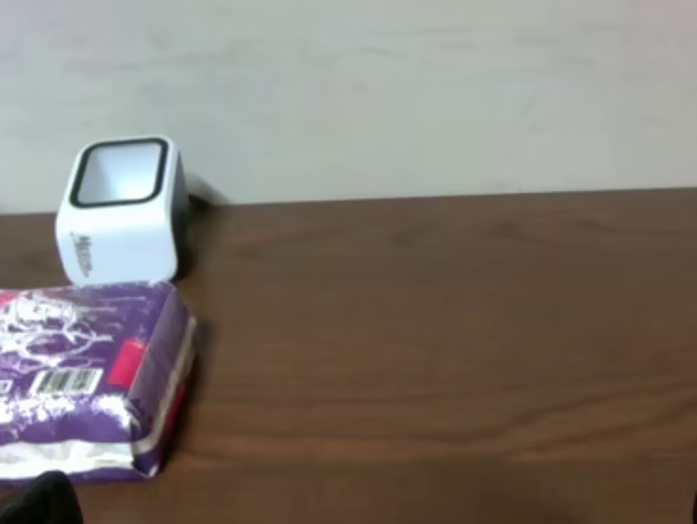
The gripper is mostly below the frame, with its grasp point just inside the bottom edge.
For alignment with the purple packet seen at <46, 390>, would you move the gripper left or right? left
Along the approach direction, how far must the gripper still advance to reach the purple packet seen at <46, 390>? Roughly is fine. about 18 centimetres
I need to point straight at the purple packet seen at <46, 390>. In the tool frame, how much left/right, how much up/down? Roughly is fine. left 16 centimetres and down 9 centimetres
